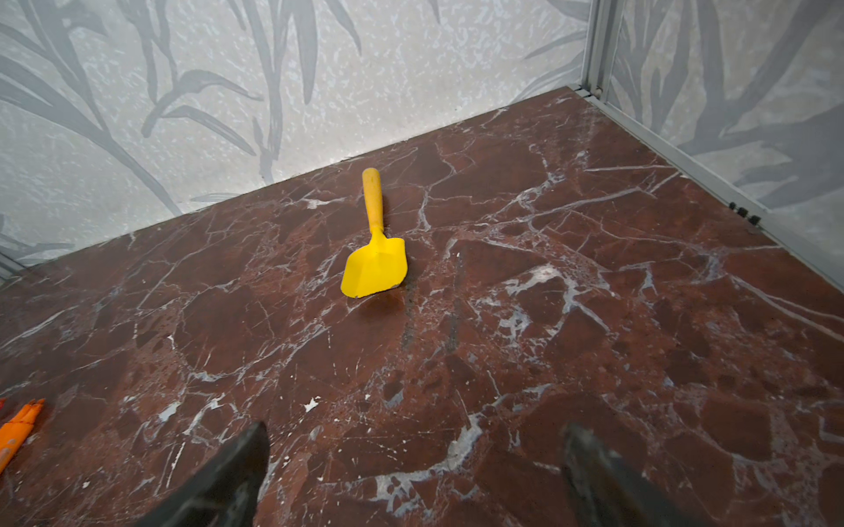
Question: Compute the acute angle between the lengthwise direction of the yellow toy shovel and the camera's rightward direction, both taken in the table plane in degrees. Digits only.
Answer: 89

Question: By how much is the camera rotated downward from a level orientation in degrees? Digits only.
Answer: 47

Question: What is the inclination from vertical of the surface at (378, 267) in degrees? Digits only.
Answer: 79

